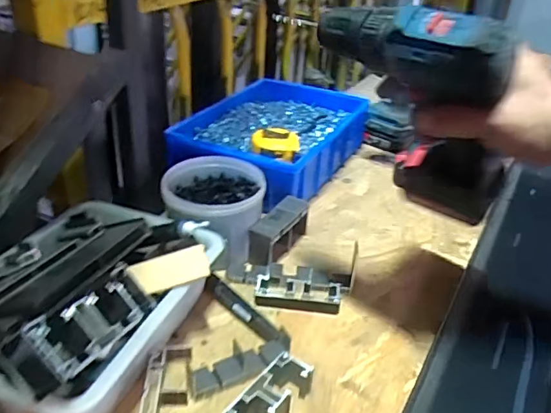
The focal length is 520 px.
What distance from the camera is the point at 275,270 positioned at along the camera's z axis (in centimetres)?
56.9

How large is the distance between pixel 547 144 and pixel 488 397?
0.237 metres

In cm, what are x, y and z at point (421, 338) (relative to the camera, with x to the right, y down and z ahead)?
(14.9, 13.5, 52.3)

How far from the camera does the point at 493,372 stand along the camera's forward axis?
0.482m

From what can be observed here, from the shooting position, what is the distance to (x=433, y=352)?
0.496 metres

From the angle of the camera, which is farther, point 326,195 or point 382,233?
point 326,195

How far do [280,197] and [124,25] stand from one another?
0.921ft

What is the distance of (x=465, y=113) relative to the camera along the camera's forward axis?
0.381 m

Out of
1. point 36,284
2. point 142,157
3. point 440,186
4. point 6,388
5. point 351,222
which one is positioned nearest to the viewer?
point 6,388

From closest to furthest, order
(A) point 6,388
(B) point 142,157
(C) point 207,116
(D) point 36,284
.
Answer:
1. (A) point 6,388
2. (D) point 36,284
3. (B) point 142,157
4. (C) point 207,116

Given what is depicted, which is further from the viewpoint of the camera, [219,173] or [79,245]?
[219,173]

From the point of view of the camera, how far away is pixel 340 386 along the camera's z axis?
46.5cm

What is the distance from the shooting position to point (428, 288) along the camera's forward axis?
585mm

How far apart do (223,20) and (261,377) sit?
79.5cm

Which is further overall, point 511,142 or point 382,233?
point 382,233

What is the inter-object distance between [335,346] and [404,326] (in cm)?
8.4

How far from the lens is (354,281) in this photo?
58.7 centimetres

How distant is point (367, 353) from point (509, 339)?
143 mm

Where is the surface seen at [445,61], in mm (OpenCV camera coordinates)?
(118, -101, 356)

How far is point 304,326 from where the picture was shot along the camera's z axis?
1.744 feet

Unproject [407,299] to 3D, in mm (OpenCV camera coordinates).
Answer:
(146, 102, 567)

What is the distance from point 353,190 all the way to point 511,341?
33.2 centimetres

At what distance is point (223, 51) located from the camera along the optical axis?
1088 mm
